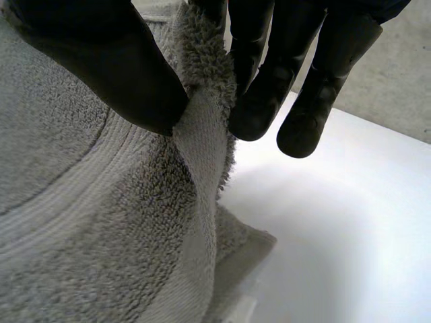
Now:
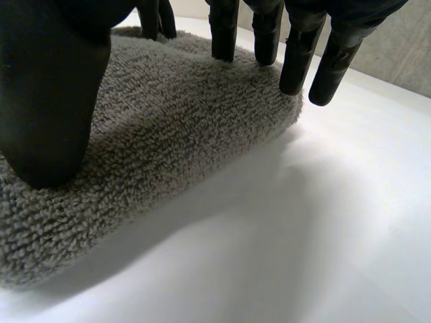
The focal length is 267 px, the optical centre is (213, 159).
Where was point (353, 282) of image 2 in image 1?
out of view
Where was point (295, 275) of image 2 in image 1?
out of view
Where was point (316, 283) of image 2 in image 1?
out of view
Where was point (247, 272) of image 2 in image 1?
out of view
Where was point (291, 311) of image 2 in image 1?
out of view
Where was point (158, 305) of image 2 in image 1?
out of view
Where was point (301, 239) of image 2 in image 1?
out of view
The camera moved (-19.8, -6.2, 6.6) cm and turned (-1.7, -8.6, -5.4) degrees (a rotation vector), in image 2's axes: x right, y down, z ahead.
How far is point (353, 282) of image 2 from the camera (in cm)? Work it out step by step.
Same point in image 1: out of view, so can't triangulate
Depth ~ 12.8 cm
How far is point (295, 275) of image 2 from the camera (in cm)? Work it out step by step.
Same point in image 1: out of view, so can't triangulate
Depth ~ 12.4 cm
